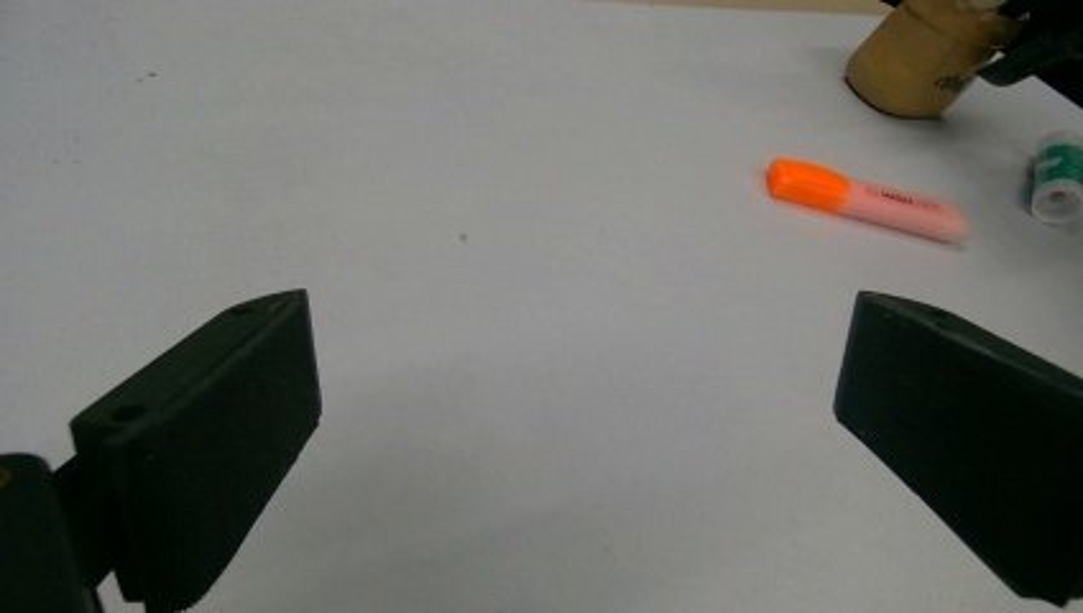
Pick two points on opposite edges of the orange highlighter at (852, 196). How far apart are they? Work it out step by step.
Physical size ≈ 12.1 cm
Edges: (765, 173), (967, 227)
Apparent size = √((967 − 765)² + (227 − 173)²) = 209 px
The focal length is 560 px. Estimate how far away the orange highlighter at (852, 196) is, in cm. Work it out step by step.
Depth = focal length × physical size ÷ apparent size = 560 × 12.1 ÷ 209 = 32.4 cm
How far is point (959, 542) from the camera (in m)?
0.202
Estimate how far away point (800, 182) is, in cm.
30.4
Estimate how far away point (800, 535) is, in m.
0.190
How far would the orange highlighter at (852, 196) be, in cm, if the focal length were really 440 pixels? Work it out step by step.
Depth = focal length × physical size ÷ apparent size = 440 × 12.1 ÷ 209 = 25.5 cm
